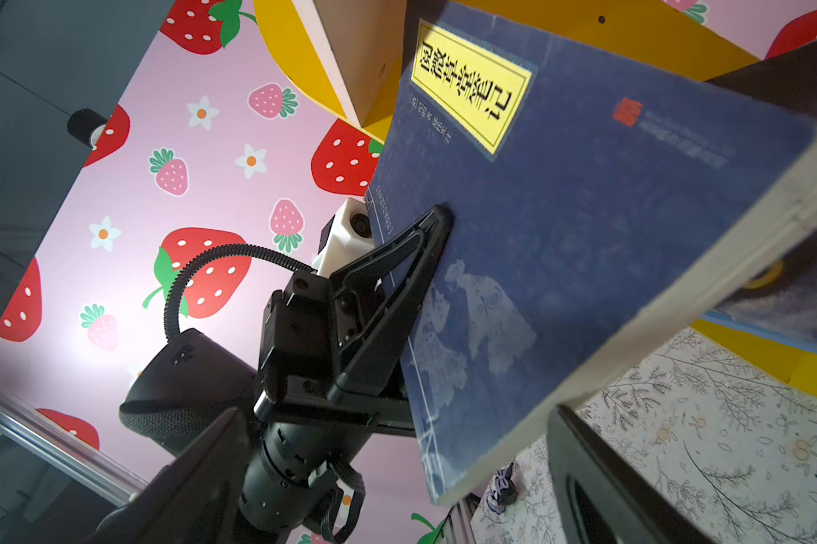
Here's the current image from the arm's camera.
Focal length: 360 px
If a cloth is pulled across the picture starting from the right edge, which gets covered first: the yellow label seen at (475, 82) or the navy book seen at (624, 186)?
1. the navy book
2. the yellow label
1. the navy book
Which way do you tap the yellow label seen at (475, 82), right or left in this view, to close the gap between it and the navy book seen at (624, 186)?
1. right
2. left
1. right
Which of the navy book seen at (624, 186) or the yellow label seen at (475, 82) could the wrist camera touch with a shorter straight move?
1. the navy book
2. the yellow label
1. the navy book
